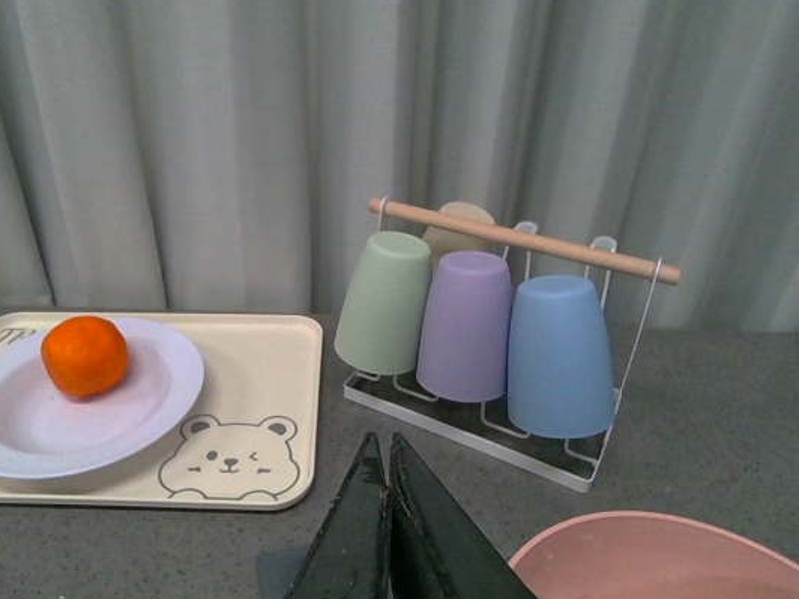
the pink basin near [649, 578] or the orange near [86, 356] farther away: orange
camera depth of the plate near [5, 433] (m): 0.52
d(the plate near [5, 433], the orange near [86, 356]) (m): 0.09
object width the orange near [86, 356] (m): 0.07
